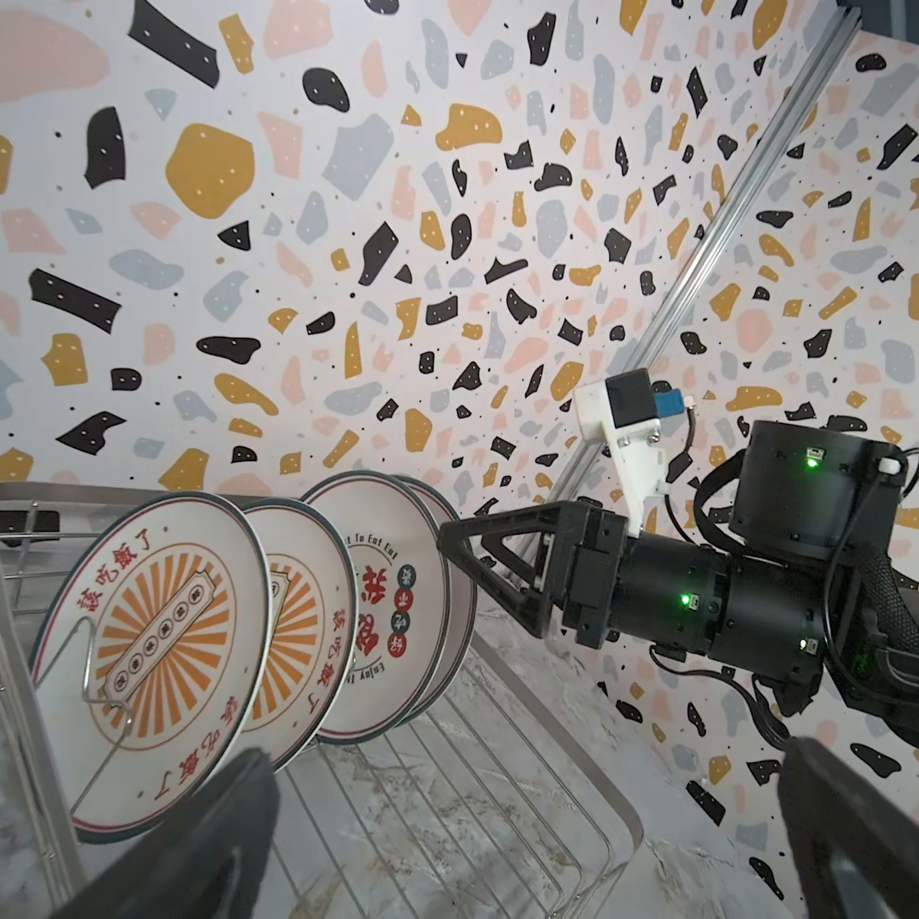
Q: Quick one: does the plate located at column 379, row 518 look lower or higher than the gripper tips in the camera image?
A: In the camera image, the plate located at column 379, row 518 appears higher than the gripper tips.
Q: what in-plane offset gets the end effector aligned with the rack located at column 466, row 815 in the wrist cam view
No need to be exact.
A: Translate 5 cm left and 36 cm down.
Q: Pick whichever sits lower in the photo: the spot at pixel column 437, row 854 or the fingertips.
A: In the photo, the spot at pixel column 437, row 854 appears lower than the fingertips.
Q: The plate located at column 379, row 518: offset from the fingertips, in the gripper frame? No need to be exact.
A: The gripper should go 12 cm left, 13 cm down and 31 cm forward.
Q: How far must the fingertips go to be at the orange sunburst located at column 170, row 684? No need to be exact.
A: 29 cm.
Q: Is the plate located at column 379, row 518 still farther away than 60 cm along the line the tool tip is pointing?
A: No
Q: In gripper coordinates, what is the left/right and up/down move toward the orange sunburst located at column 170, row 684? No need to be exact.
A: It's 20 cm left and 14 cm down.
